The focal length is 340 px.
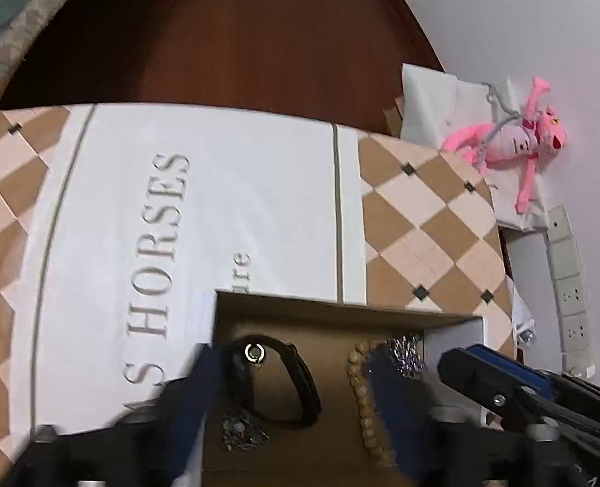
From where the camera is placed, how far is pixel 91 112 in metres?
0.245

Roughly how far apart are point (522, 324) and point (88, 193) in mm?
824

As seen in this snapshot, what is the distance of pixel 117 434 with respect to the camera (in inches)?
2.59

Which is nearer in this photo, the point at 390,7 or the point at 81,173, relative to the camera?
the point at 81,173

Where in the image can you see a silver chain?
[407,356]

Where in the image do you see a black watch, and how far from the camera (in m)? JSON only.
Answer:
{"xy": [283, 383], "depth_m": 0.219}

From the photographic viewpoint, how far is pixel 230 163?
0.868 ft

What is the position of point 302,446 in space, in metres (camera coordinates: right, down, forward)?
(0.002, 0.143, 0.207)

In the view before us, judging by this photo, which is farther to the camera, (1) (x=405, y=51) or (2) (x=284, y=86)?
(1) (x=405, y=51)

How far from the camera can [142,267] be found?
0.220 meters

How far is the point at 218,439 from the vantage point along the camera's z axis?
193 mm

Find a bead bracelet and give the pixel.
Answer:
[366,410]

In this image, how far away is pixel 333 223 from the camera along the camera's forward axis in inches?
10.70

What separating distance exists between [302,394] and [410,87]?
79.3 cm

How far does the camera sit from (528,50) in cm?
65.1

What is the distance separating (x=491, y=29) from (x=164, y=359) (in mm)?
1169

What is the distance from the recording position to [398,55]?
3.704 ft

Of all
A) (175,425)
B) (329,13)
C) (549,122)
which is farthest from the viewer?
(329,13)

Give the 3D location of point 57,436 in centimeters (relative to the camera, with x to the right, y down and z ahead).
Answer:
(-6.6, 5.1, 6.1)

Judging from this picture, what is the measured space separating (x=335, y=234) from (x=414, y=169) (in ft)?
0.392
